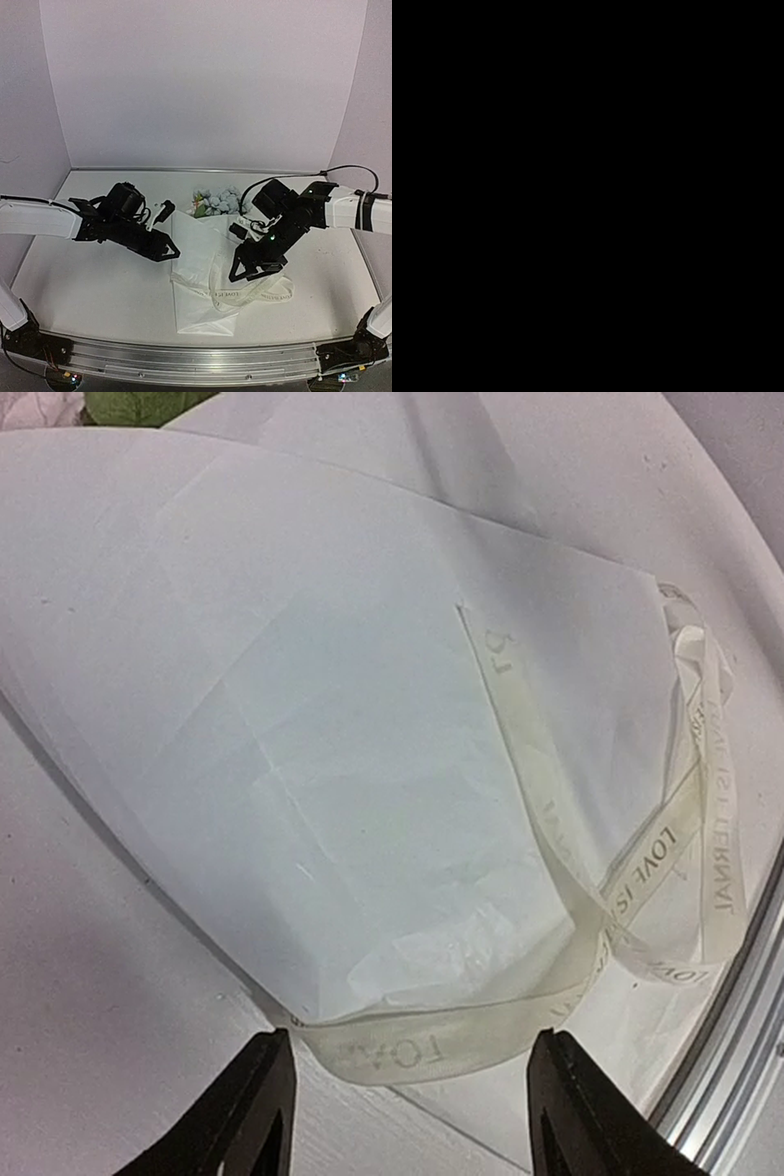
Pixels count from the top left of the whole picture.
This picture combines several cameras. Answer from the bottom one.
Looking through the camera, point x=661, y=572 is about 0.337 m away.
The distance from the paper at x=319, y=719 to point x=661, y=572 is 0.307 m.
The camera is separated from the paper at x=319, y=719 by 0.152 m.
